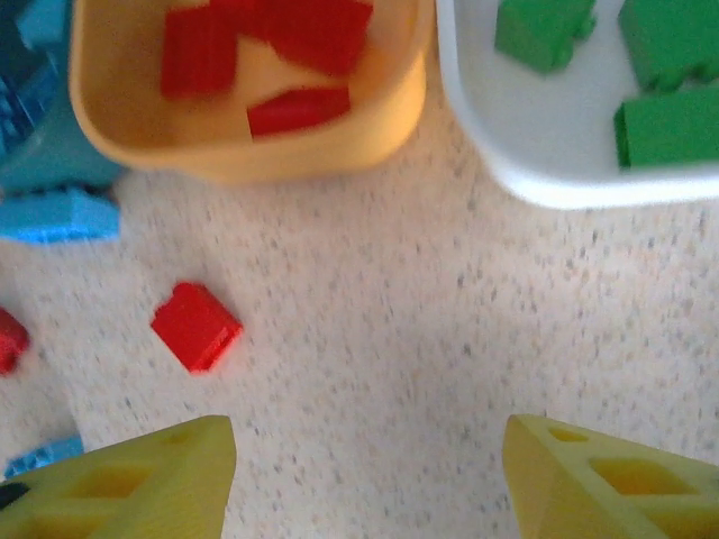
Q1. A list of the two items meant to run from right to left was accidentally written left to right. Which item heads that mistaken list, the red lego located at 196,326 or the green lego located at 537,30? Format: JSON
A1. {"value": "the red lego"}

Q2. If the centre marker had to be moved to sit on the red lego located at 196,326, should the marker go left or right? Format: JSON
A2. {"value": "left"}

Q3. If a horizontal line sweeps up the photo from its bottom edge, which would it touch first, the red lego located at 196,326 or the green lego located at 537,30? Format: JSON
A3. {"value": "the red lego"}

